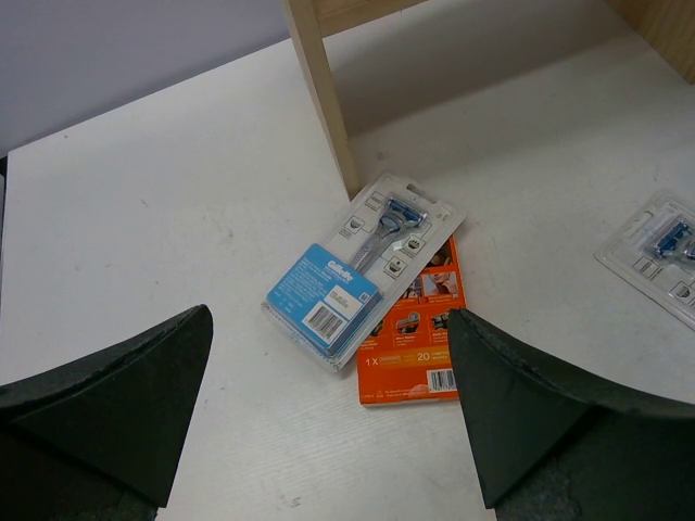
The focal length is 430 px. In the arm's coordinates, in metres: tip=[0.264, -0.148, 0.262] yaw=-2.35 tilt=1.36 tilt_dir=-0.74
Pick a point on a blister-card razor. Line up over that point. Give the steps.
Blister-card razor: pixel (353, 271)
Spot straight below the gripper: (390, 414)
Error right in the picture ≈ -0.025 m
Error up in the picture ≈ 0.114 m
Picture right, in the arm's axes = (cos(yaw), sin(yaw)) = (cos(-2.35), sin(-2.35)) = (-0.703, -0.711)
Picture up, in the arm's axes = (-sin(yaw), cos(yaw)) = (0.711, -0.703)
Move = error right × picture right + error up × picture up = -0.025 × (-0.703, -0.711) + 0.114 × (0.711, -0.703) = (0.099, -0.062) m
Goal = tip + move = (0.264, -0.148) + (0.099, -0.062) = (0.363, -0.210) m
Length of the move = √(0.099² + (-0.062)²) = 0.117 m
Lined up before the move (within 0.02 m)? 0.117 ≥ 0.02, so no
